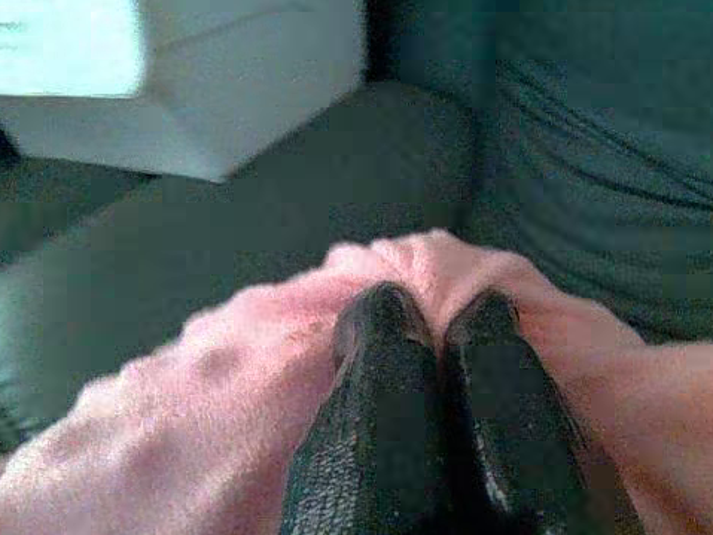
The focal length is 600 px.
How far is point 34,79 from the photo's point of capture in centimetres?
49.6

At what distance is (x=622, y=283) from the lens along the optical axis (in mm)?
607

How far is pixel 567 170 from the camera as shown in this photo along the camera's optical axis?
62.2 centimetres

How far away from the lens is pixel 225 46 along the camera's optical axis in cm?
52.5

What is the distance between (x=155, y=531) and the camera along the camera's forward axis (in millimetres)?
85

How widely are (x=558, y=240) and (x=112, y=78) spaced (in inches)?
17.79

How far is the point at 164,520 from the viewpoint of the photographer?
3.37 inches

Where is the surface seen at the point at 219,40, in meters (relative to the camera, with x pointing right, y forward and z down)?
(-0.117, 0.514, -0.193)

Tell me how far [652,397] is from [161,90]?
18.09 inches

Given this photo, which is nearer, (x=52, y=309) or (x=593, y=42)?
(x=52, y=309)

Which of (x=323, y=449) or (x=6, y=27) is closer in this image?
(x=323, y=449)

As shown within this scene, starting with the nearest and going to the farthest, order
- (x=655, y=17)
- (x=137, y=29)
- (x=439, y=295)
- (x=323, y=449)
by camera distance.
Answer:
(x=323, y=449)
(x=439, y=295)
(x=137, y=29)
(x=655, y=17)

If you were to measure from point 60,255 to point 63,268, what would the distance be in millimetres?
19

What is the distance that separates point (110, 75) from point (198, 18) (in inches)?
3.37

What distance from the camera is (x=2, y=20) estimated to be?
49.0 cm

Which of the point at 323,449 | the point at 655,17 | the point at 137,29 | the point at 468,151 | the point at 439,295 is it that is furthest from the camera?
the point at 468,151

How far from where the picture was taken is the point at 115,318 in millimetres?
464

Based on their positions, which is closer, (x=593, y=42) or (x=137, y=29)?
(x=137, y=29)

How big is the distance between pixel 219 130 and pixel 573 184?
1.181 feet

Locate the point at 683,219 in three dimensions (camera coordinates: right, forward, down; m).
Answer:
(0.321, 0.576, -0.047)

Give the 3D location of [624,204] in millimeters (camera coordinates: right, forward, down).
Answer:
(271, 597, -63)

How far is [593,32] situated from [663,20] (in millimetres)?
64

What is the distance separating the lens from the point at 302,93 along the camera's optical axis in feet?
2.154
